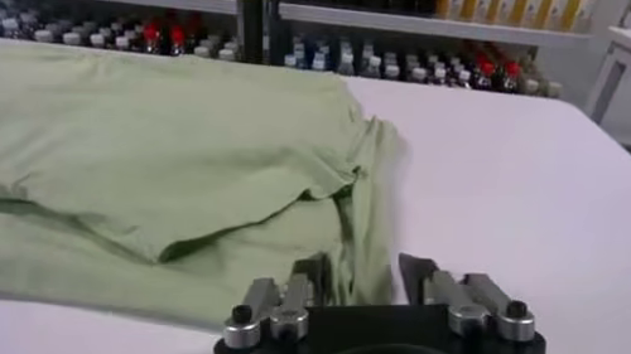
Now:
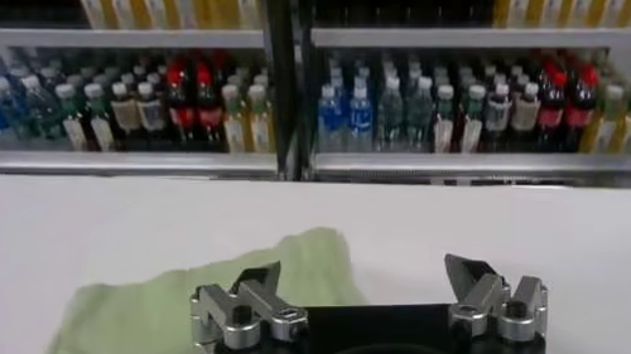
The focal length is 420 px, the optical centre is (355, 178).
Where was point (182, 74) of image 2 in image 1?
[157, 34]
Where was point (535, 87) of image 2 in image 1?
[468, 73]
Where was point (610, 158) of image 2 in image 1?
hidden
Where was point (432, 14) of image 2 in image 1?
[384, 1]
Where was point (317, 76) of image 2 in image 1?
[282, 51]
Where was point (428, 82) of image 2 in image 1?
[378, 60]
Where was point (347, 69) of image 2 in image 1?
[309, 46]
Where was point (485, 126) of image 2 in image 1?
hidden
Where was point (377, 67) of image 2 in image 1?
[336, 46]
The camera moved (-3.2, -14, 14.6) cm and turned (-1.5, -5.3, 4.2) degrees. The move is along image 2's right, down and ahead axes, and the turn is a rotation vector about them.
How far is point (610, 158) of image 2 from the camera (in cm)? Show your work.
In image 1: hidden, so can't triangulate
Depth by eye: about 111.1 cm
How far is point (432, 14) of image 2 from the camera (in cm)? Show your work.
In image 1: (384, 1)
Lens distortion: small
With the camera's turn undone = (384, 1) rotated by (1.5, 5.3, -4.2) degrees = (410, -17)
Disparity in y = -17 - 14 = -31 px
Pixels from centre = -17 - 178 = -195 px
Depth = (focal length * move down - pixels from centre * move ahead) / disparity = (420 * (-14) - (-195) * 14.6) / (-31) = (-5880 - (-2847)) / (-31) = -3033 / (-31) = 97.8 cm
